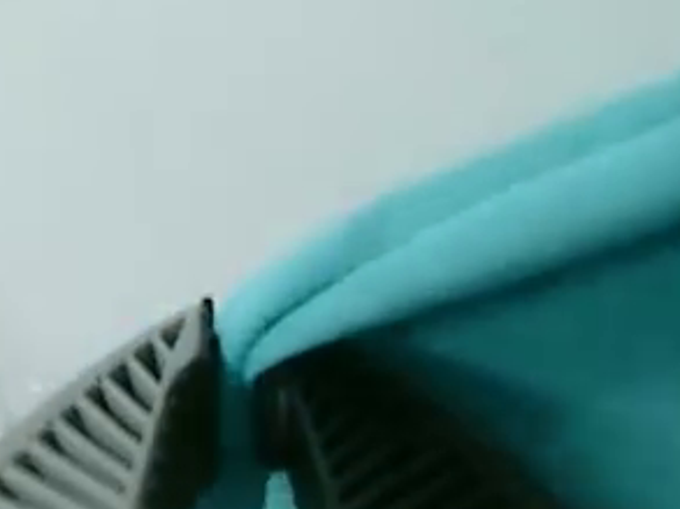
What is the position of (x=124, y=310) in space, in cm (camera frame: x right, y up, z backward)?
(-13.9, -3.6, -67.3)

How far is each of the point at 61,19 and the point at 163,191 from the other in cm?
12.1

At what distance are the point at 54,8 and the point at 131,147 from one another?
0.096 m

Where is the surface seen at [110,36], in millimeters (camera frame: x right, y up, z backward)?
(-138, 131, -615)

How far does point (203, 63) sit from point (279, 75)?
47mm

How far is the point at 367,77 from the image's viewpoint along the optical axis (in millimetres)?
608

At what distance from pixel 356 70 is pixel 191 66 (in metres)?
0.099

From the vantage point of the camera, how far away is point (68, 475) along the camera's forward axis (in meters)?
0.098

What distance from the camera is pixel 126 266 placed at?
664 mm

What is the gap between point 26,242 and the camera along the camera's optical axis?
2.197 feet

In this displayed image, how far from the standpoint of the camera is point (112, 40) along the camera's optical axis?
616mm

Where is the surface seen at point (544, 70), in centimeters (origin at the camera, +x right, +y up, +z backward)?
(11.7, 10.5, -59.6)

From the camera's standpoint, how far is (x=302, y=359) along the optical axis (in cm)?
12.7

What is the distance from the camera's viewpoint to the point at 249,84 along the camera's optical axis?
61.3 cm

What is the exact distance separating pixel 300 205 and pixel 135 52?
136mm

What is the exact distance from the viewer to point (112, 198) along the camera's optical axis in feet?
2.132

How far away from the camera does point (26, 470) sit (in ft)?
0.327
